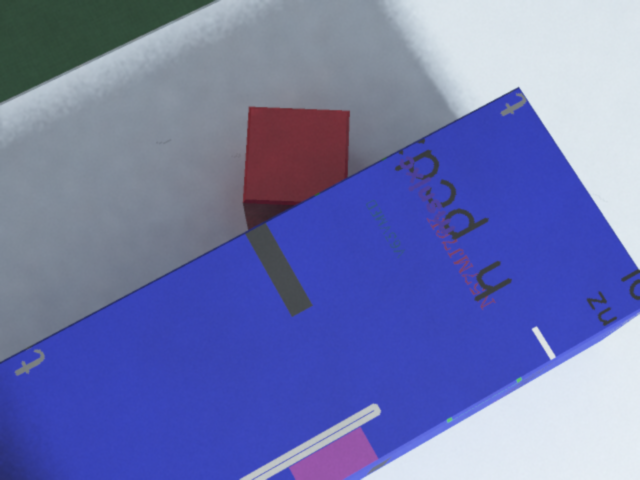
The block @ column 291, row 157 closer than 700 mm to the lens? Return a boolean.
True
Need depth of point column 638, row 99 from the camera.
Approximately 405 mm.
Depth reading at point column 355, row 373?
309 mm from the camera.
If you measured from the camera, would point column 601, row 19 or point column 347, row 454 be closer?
Pretty sure it's point column 347, row 454.
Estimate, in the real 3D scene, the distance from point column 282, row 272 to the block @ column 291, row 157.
Straight line: 58 mm.
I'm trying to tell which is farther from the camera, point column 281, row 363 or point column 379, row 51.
That's point column 379, row 51.
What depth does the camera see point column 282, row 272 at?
316 mm or so.
